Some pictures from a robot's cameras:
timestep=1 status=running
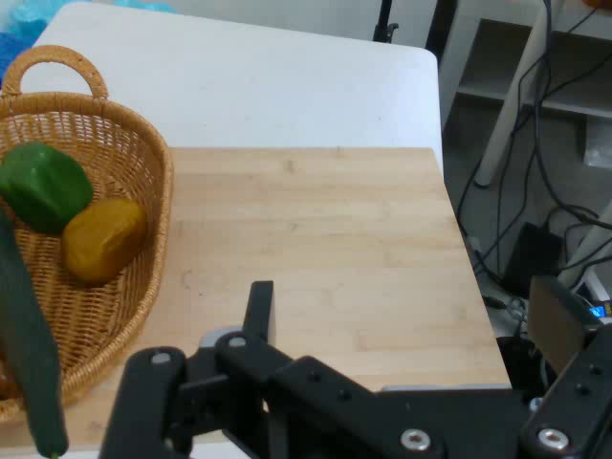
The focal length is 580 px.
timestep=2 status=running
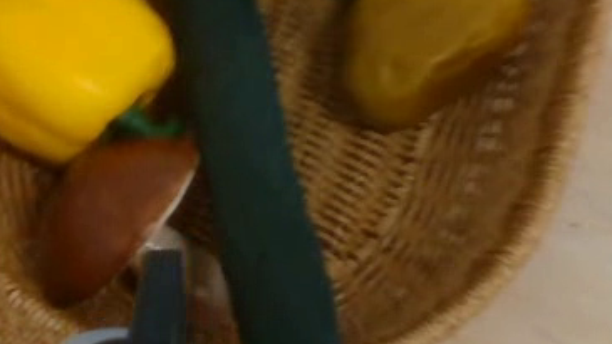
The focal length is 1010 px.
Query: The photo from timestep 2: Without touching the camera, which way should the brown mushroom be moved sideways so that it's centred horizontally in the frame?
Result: Right
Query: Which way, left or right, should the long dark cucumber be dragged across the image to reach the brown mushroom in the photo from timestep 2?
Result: Left
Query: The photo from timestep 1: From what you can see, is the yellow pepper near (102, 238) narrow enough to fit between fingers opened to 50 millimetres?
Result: Nope
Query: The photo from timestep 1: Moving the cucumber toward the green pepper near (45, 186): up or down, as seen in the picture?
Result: Up
